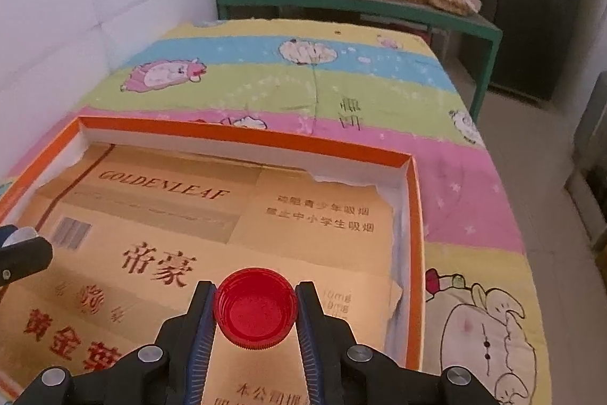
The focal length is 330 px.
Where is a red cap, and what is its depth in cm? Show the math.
Location: (253, 301)
Endpoints: (255, 268), (255, 349)
Size in pixels = 349 - 268 = 81 px
Physical size ≈ 3.0 cm
Distance = focal length · physical size / size in pixels = 330 · 3.0 / 81 = 12.2 cm
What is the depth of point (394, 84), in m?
0.36
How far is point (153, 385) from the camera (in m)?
0.07
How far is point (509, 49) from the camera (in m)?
1.27
